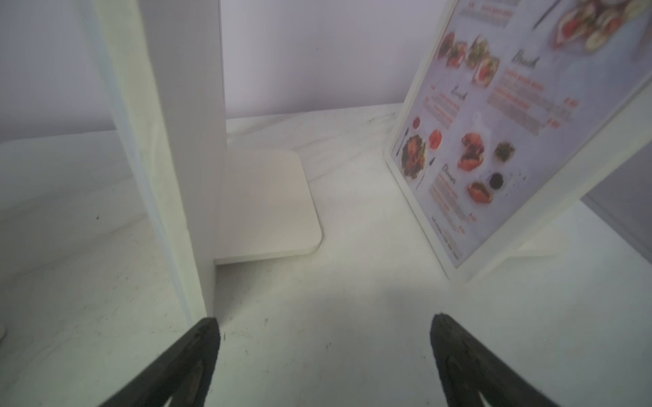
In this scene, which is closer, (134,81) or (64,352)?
(134,81)

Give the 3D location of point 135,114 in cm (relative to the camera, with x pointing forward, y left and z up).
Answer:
(6.7, 5.5, 2.3)

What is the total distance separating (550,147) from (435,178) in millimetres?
85

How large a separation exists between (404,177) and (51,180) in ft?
1.509

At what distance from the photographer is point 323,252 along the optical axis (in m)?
0.206

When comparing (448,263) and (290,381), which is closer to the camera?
(290,381)

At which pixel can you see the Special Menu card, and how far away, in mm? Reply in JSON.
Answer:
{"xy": [493, 133], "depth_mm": 151}

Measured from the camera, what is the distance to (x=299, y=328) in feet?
0.541

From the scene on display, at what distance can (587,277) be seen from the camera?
17.4 cm

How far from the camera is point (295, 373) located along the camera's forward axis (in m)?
0.147

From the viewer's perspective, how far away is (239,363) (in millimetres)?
153

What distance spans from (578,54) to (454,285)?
14.6cm

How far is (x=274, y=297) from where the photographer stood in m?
0.181

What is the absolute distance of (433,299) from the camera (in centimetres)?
17.2

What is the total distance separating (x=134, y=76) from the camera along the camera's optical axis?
0.062m

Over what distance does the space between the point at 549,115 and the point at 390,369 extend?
164 mm

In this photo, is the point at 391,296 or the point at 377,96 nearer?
the point at 391,296

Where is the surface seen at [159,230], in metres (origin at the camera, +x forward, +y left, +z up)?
(0.097, 0.069, -0.012)
